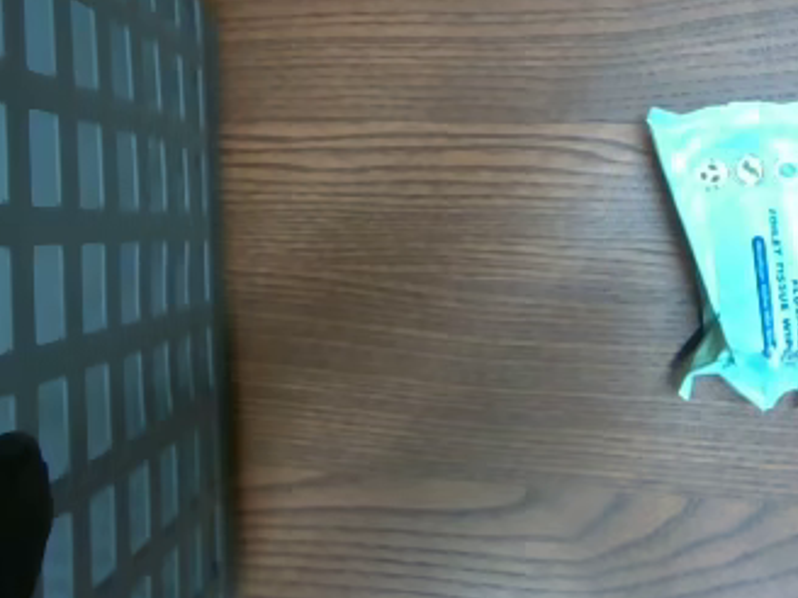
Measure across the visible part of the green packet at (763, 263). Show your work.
Physical span ≈ 12.4 cm
Edge pixels: (753, 104), (773, 402)
Span in the image = sqrt((773 - 753)^2 + (402 - 104)^2) = 299 px
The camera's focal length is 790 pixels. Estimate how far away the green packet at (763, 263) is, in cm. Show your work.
Depth = focal length * physical span / span in the image = 790 * 12.4 / 299 = 32.8 cm
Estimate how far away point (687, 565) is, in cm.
34.2
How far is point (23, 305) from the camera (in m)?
0.202
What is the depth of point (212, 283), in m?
0.355
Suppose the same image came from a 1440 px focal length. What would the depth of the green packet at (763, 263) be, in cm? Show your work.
Depth = focal length * physical span / span in the image = 1440 * 12.4 / 299 = 59.7 cm
